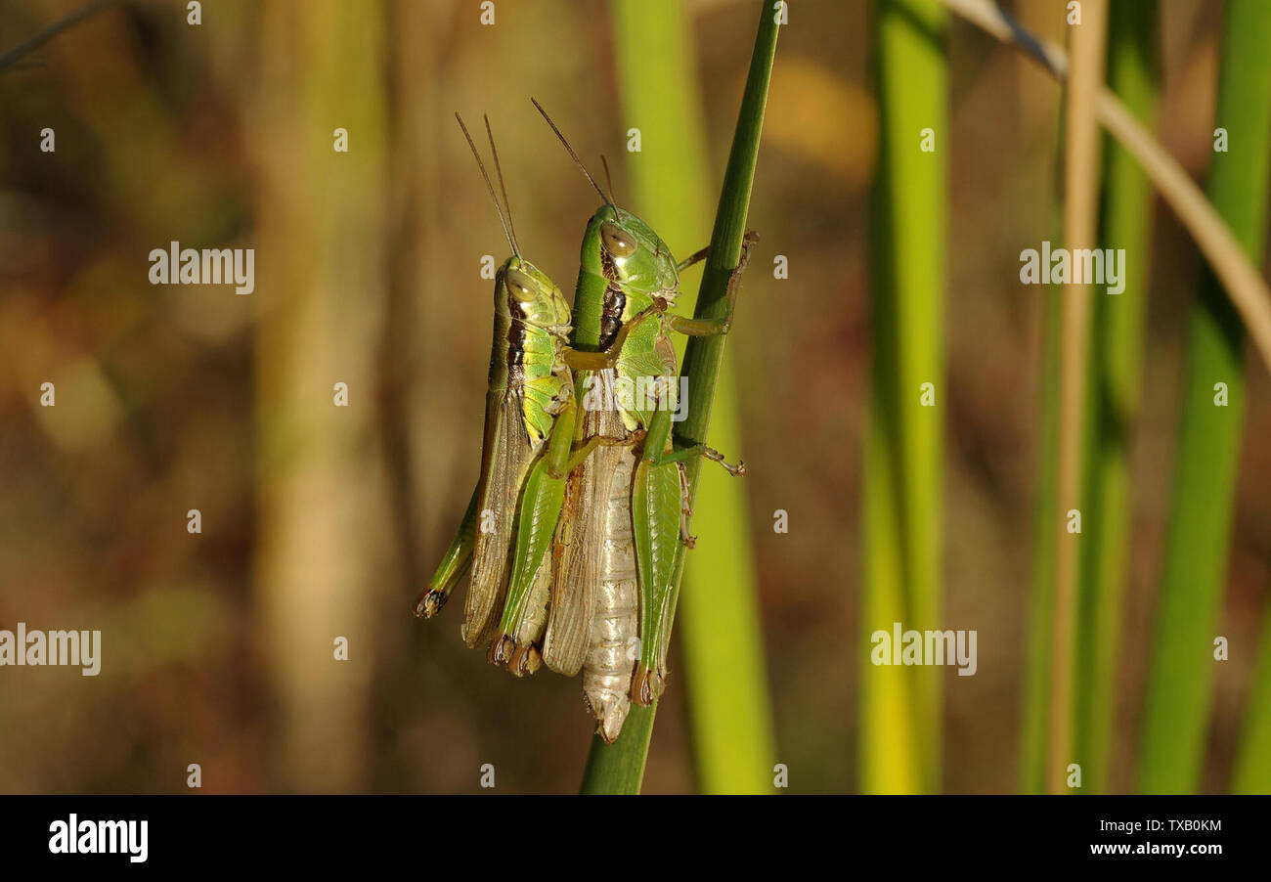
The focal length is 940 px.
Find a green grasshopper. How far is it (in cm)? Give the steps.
Position in the image: (623, 480)
Edge pixels: (547, 114), (608, 740)
Apparent span = √((608 - 547)² + (740 - 114)²) = 629 px
Real span ≈ 3.7 cm
Depth = focal length · real span / apparent span = 940 · 3.7 / 629 = 5.5 cm
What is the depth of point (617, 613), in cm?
5.5
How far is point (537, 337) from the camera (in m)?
0.057
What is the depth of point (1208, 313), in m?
0.060
